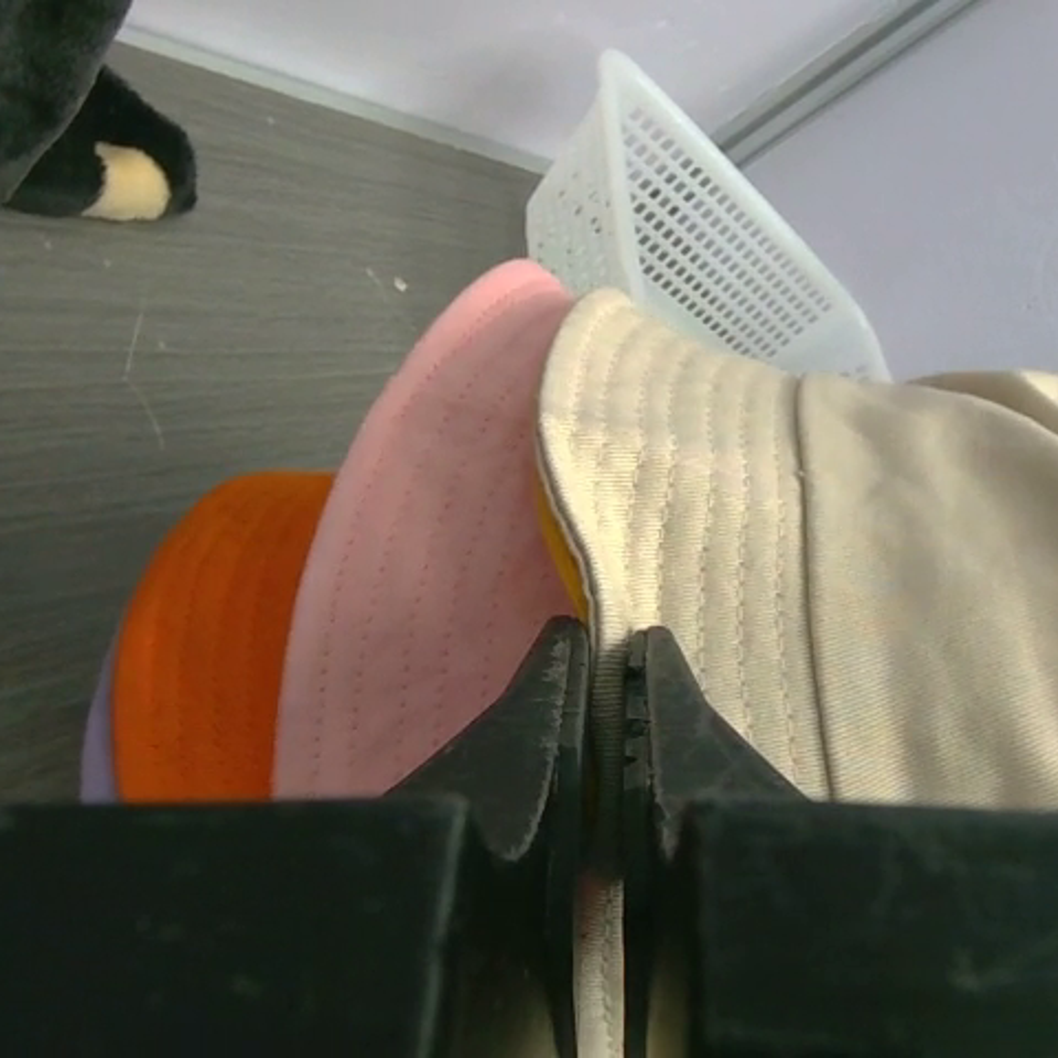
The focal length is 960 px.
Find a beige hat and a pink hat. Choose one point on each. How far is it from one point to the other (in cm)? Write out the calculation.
Beige hat: at (992, 605), depth ≈ 16.2 cm
Pink hat: at (428, 600), depth ≈ 14.6 cm
Difference in the image plane ≈ 9.3 cm
Depth difference = 16.2 - 14.6 = 1.6 cm
Straight-line distance = √(difference in the image plane² + depth difference²) = √(9.3² + 1.6²) = 9.4 cm
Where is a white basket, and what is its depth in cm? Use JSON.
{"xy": [622, 230], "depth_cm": 46.4}
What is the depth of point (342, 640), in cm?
14.2
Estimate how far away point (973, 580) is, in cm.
16.3
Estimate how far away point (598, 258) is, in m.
0.48
